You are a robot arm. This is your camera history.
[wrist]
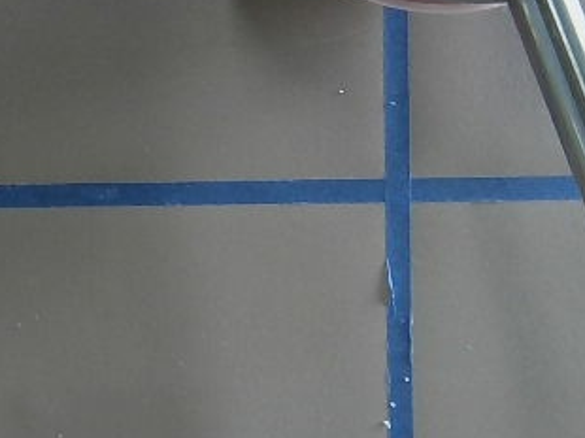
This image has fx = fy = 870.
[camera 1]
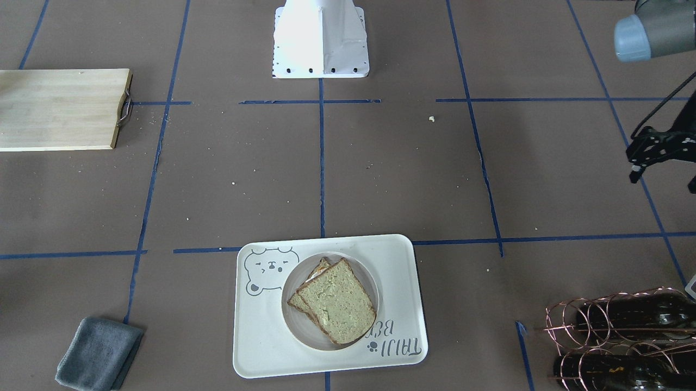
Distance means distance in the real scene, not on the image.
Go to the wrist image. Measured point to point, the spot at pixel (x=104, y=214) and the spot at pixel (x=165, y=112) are 49 mm apart.
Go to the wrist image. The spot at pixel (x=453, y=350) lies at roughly 371 mm from the camera.
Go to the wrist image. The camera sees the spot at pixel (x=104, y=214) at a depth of 359 mm.
